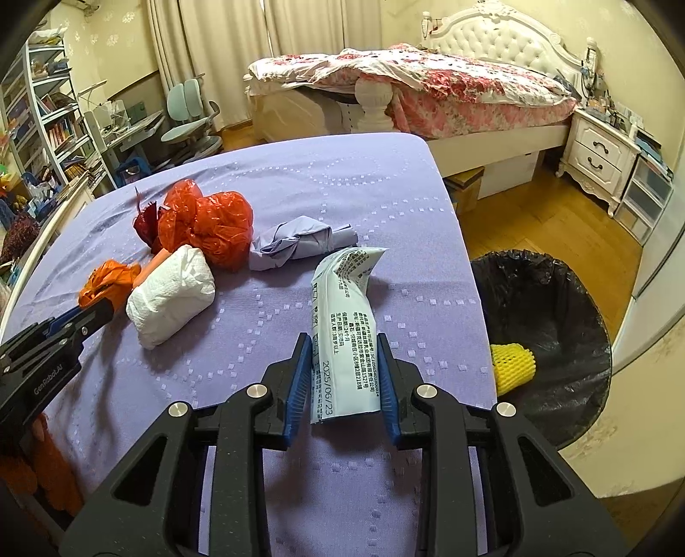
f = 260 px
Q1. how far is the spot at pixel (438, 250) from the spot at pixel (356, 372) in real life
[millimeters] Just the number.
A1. 102

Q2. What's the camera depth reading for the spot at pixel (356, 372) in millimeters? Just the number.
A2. 97

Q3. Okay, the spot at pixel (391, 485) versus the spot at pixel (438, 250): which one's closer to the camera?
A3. spot at pixel (391, 485)

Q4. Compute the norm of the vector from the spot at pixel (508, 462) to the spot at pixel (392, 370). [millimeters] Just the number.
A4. 53

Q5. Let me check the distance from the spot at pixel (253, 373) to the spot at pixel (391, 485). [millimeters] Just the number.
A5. 86

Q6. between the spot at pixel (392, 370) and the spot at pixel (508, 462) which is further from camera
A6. spot at pixel (392, 370)

